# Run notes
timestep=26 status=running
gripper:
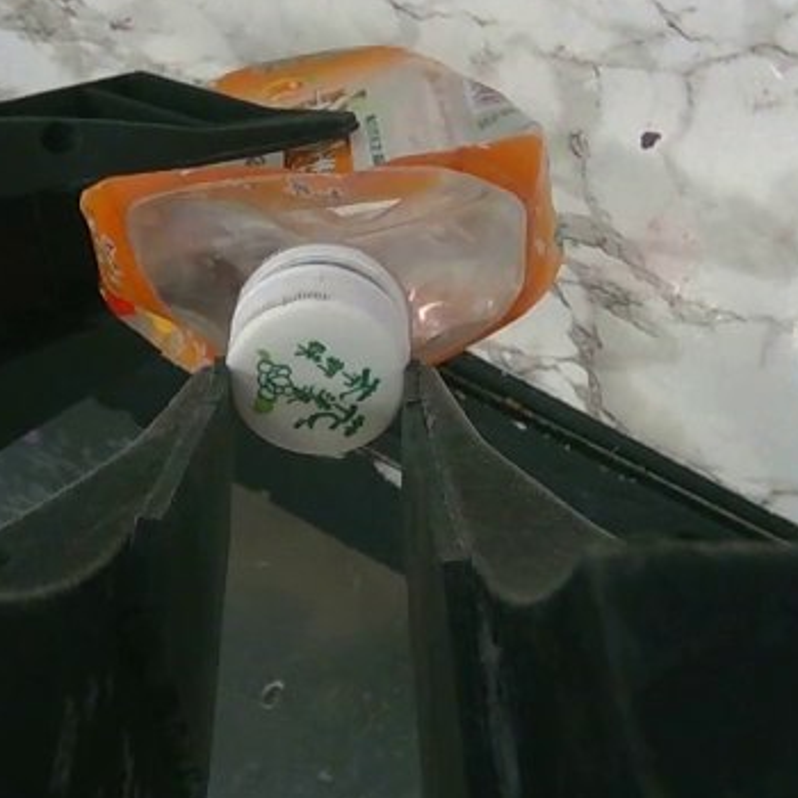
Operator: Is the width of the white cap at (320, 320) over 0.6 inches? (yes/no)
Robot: yes
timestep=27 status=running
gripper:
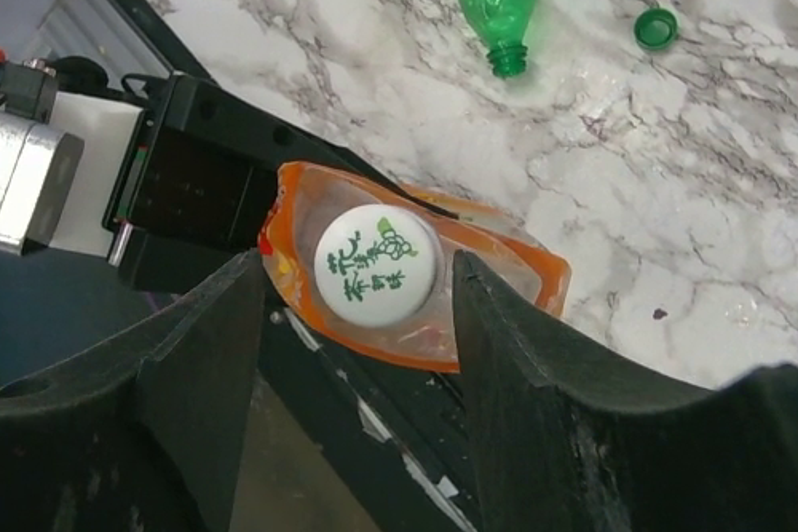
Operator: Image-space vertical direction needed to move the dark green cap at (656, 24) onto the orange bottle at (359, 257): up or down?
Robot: down
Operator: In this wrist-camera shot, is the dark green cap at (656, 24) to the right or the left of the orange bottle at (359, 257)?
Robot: right
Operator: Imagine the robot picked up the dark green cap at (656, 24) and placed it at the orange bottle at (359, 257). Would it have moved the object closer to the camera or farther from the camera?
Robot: closer
